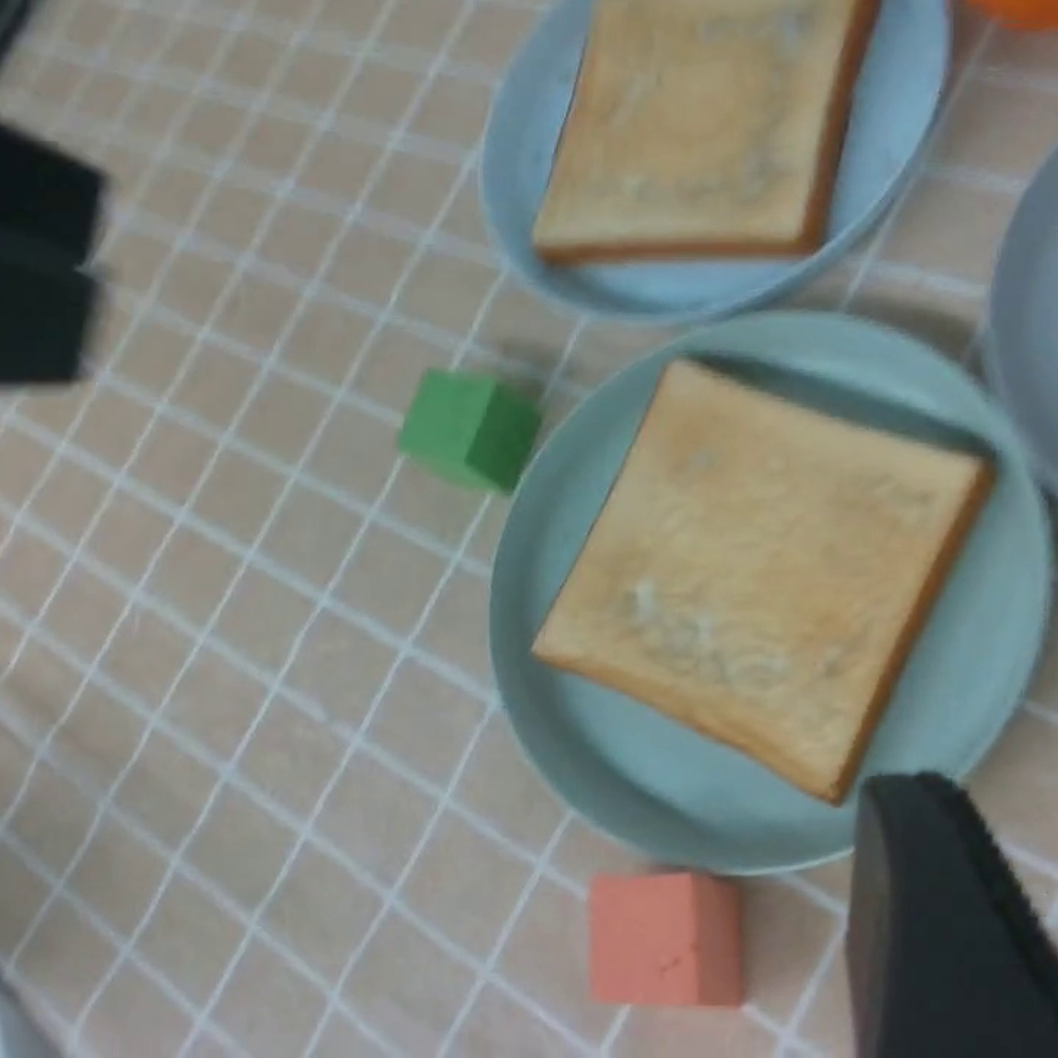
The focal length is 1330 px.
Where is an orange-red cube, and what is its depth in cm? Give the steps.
Pixel: (664, 916)
Endpoints: (589, 939), (739, 939)
Size in pixels = 739 - 589 = 150 px
Real size ≈ 4.5 cm
Depth = focal length × real size / size in pixels = 1330 × 4.5 / 150 = 39.9 cm
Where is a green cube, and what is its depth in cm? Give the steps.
Pixel: (469, 431)
Endpoints: (410, 404), (529, 455)
Size in pixels = √((529 - 410)² + (455 - 404)²) = 129 px
Real size ≈ 4.8 cm
Depth = focal length × real size / size in pixels = 1330 × 4.8 / 129 = 49.5 cm
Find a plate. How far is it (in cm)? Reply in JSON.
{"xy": [659, 783], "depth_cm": 43.5}
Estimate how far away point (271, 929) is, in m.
0.493
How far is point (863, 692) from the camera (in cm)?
39.4
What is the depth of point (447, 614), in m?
0.501
